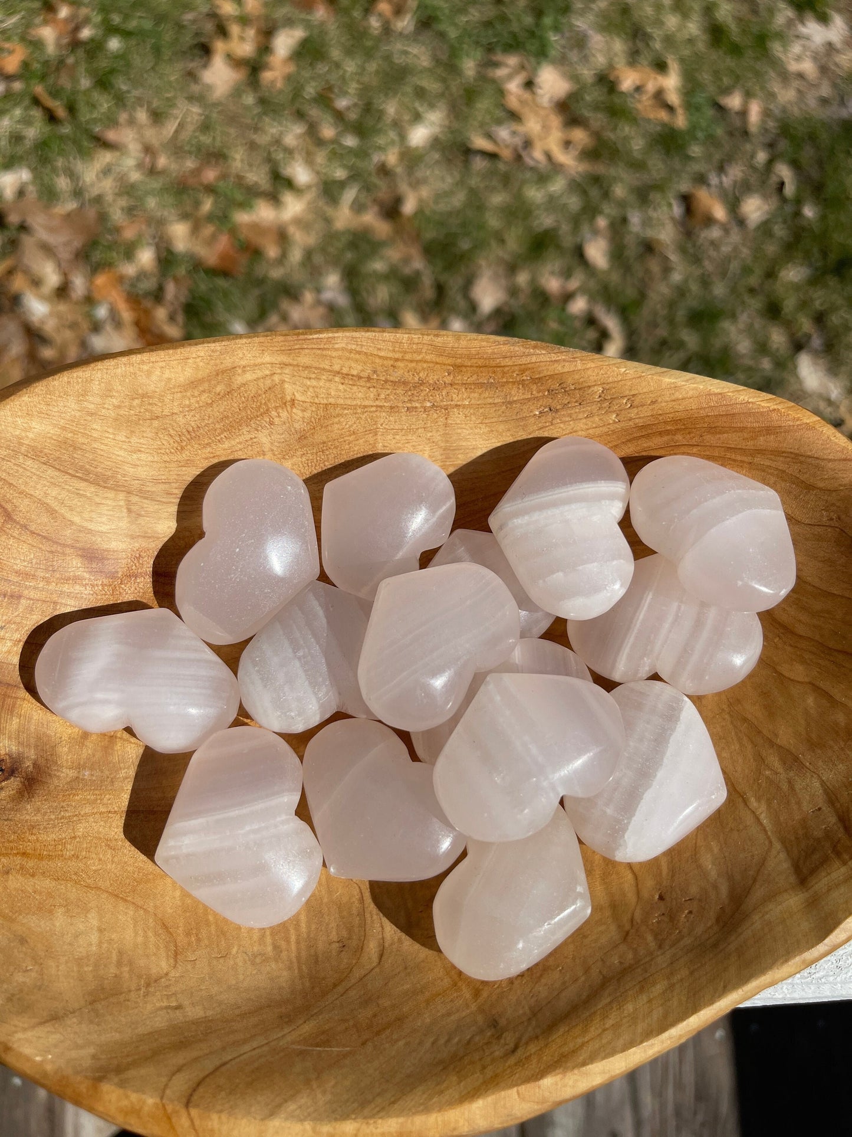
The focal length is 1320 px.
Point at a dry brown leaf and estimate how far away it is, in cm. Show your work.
Location: (548, 132)
Endpoints: (506, 91), (582, 165)
Size in pixels = sqrt((582 - 506)**2 + (165 - 91)**2) = 106 px
Real size ~ 9.2 cm
Depth = focal length * real size / size in pixels = 1320 * 9.2 / 106 = 114.6 cm
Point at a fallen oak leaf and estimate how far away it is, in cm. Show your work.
Location: (653, 92)
Endpoints: (616, 67), (685, 115)
Size in pixels = sqrt((685 - 616)**2 + (115 - 67)**2) = 84 px
Real size ~ 7.3 cm
Depth = focal length * real size / size in pixels = 1320 * 7.3 / 84 = 114.7 cm
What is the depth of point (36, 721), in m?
0.781
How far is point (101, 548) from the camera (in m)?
0.787
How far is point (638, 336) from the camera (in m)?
1.111
